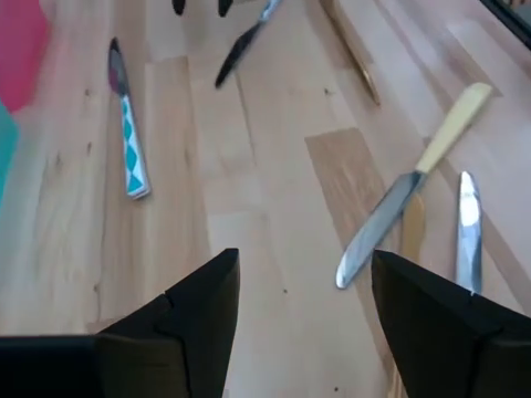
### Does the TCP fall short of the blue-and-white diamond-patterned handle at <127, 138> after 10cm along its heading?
Yes

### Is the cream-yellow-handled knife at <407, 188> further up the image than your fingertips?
Yes

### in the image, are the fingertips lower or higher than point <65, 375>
Higher

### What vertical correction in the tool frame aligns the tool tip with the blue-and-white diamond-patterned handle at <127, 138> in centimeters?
0.4 up

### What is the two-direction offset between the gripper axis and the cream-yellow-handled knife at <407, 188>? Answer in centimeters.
8.4 to the right, then 2.1 down

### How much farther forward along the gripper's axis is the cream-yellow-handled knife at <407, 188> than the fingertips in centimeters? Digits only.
14.3

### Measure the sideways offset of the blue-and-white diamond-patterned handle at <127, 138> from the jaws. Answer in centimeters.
13.1 to the left

